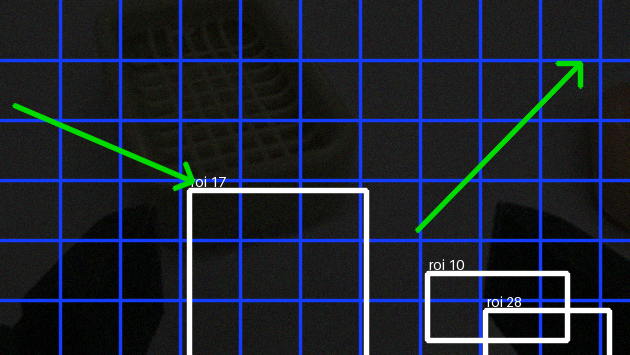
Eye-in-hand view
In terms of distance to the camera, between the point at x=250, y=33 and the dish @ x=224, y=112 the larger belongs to the point at x=250, y=33.
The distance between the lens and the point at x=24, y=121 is 21.4 cm.
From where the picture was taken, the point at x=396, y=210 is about 20.9 cm away.
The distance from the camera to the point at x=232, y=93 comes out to 22.1 cm.
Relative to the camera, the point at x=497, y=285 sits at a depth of 10.0 cm.
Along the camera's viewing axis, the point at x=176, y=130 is 20.0 cm out.
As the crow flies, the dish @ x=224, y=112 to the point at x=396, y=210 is 8.2 cm.
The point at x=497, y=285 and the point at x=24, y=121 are 20.6 cm apart.
